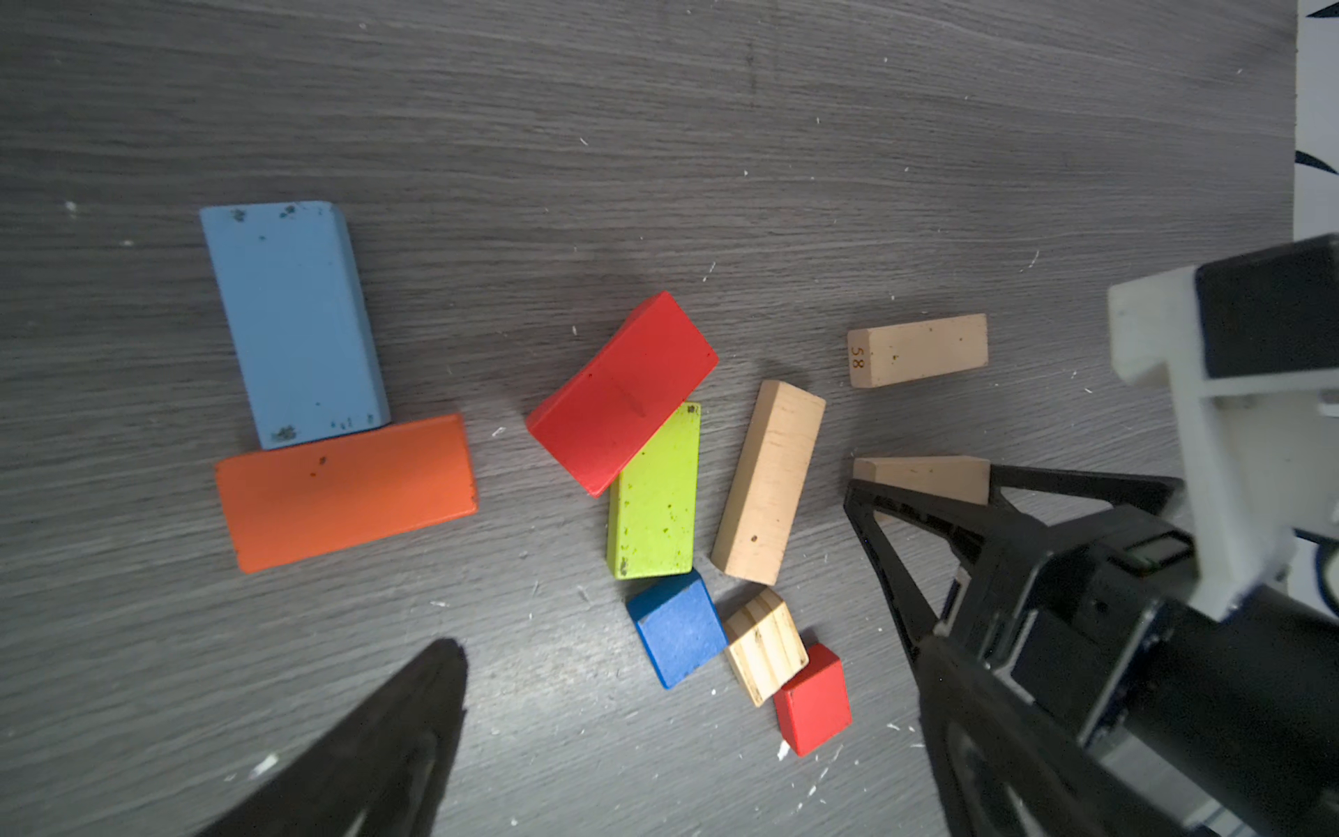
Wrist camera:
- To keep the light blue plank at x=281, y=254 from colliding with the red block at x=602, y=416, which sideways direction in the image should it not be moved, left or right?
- Right.
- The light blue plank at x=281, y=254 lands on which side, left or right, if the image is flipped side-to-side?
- Right.
